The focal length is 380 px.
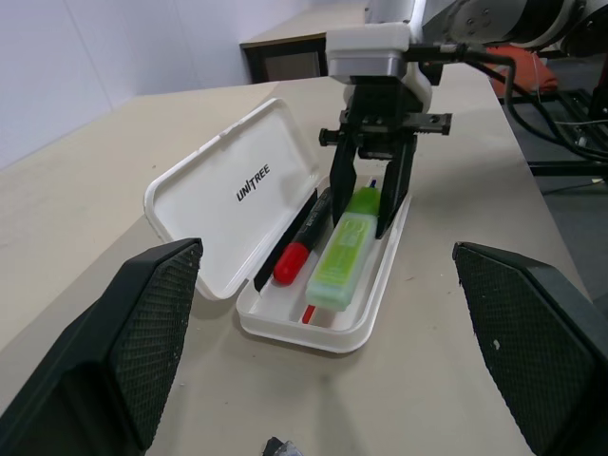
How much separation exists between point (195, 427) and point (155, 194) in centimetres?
12.8

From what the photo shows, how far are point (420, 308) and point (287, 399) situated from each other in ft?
0.31

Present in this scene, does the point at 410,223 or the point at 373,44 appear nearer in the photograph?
the point at 373,44

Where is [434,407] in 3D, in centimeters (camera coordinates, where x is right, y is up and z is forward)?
(6.4, -8.5, 17.7)

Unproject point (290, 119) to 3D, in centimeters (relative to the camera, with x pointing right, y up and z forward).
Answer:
(-1.1, 10.2, 34.6)

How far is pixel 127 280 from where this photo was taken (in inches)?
2.78

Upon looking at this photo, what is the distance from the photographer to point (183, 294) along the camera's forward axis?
3.48 inches

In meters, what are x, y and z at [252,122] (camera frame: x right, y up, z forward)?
(-0.039, 0.085, 0.295)

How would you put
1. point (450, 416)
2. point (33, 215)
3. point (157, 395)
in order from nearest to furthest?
point (157, 395), point (450, 416), point (33, 215)

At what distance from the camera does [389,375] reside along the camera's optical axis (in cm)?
19.5

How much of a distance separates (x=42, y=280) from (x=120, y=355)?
1.110 feet

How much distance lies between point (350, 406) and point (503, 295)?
13.1 cm

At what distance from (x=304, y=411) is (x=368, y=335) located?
5.6 centimetres

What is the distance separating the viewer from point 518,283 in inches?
2.92

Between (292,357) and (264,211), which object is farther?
(264,211)

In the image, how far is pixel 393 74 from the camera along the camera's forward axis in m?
0.22

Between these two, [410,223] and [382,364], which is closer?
[382,364]

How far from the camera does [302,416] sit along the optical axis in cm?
18.4

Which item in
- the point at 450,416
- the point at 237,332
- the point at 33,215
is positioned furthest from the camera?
the point at 33,215

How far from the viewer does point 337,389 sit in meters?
0.19

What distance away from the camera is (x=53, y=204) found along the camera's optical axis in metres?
0.47

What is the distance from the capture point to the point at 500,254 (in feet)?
0.28

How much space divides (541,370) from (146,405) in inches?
2.84
